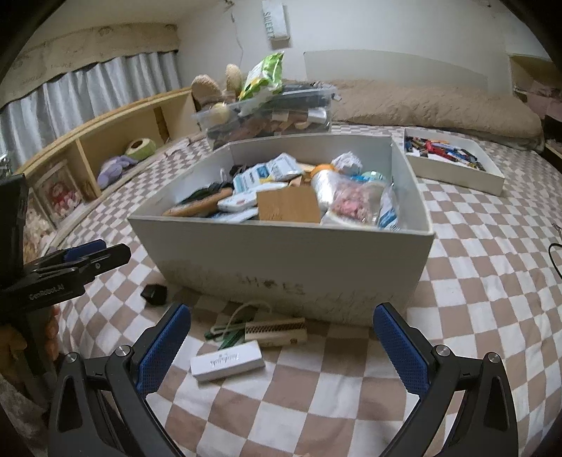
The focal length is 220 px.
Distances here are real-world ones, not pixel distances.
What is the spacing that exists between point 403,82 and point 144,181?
1.240m

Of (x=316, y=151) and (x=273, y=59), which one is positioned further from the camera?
(x=273, y=59)

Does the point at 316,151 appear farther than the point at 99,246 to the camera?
Yes

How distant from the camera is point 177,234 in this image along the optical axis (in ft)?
0.604

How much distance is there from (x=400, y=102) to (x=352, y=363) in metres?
0.980

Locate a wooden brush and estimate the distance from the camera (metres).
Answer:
(274, 332), 0.178 metres

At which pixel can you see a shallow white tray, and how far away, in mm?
(453,172), 345 mm

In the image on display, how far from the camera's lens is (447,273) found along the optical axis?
0.203 m

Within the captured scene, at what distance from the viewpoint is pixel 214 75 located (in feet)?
3.516

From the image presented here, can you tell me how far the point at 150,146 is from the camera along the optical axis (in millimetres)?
813

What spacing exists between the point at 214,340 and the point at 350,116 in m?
0.959

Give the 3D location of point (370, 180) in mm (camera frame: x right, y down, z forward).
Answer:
(115, -81, 263)

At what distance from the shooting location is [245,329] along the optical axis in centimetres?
18.3

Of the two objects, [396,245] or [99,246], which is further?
[99,246]

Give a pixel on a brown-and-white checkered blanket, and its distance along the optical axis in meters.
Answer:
(351, 387), 0.140 meters

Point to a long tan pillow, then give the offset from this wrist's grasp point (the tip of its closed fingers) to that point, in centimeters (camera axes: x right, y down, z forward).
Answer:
[439,101], offset (67.2, -63.7, 47.0)

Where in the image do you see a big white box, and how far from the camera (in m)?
(281, 260), 0.158 m

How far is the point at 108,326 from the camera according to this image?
0.205 metres

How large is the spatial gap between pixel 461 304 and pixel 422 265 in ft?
0.409

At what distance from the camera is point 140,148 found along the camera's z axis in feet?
2.513

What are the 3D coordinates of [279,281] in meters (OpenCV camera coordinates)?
(-0.003, 0.032, 0.175)

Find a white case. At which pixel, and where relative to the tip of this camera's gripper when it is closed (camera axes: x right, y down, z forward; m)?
(227, 362), offset (-0.048, 0.065, 0.028)

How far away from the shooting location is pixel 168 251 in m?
0.214
